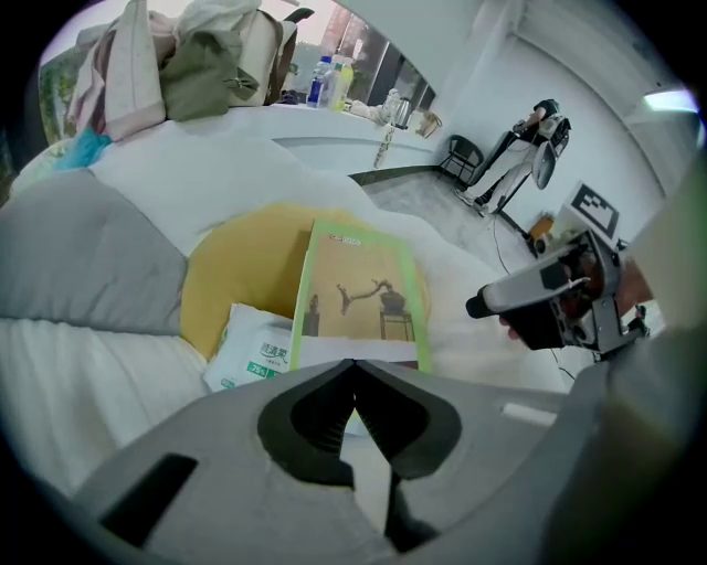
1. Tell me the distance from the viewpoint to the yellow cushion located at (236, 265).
0.216 m.
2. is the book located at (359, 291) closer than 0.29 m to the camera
Yes.
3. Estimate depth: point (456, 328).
0.239 m.
